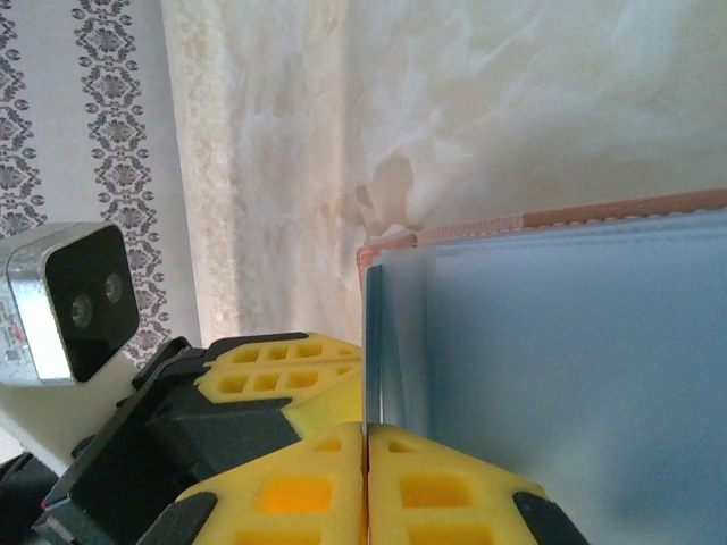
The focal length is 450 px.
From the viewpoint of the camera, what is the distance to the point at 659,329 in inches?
2.90

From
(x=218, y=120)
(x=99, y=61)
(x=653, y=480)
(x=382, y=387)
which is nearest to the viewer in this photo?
(x=653, y=480)

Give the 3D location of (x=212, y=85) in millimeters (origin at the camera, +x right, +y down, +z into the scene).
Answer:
(-126, -161, 372)

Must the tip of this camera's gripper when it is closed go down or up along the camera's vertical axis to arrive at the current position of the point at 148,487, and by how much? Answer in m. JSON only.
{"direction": "down", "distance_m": 0.030}

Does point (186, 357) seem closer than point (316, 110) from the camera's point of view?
Yes

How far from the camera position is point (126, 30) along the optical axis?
23.89 inches

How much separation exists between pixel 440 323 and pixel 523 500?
65 mm

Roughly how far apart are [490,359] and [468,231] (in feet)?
0.120

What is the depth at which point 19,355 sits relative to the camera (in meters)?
0.125

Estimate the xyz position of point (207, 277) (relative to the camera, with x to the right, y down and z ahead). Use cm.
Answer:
(-18.4, 0.0, 52.4)

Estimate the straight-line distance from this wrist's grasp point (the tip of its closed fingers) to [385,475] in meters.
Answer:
0.025

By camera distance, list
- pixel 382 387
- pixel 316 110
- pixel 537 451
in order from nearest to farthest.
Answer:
pixel 537 451
pixel 382 387
pixel 316 110

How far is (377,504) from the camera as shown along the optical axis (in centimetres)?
6.1

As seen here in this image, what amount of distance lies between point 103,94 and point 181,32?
0.671 feet

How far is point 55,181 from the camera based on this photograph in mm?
582

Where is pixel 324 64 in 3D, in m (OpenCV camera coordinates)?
(-0.017, -0.091, 0.189)

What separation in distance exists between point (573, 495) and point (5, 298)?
0.148 m

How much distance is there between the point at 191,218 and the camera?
0.570m

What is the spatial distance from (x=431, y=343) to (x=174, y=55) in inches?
21.56

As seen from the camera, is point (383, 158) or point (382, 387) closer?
point (382, 387)

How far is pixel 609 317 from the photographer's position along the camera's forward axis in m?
0.081

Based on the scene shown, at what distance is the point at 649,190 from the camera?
0.081 meters

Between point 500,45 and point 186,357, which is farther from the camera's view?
point 186,357

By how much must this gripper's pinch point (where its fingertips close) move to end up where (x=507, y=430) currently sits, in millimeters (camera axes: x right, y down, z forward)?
(33, 1, 11)

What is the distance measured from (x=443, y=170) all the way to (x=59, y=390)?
14.2 centimetres

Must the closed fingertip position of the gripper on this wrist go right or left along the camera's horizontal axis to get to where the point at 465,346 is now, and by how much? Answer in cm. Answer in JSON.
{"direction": "right", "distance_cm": 2.5}

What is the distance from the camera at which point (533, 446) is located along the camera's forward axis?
98mm
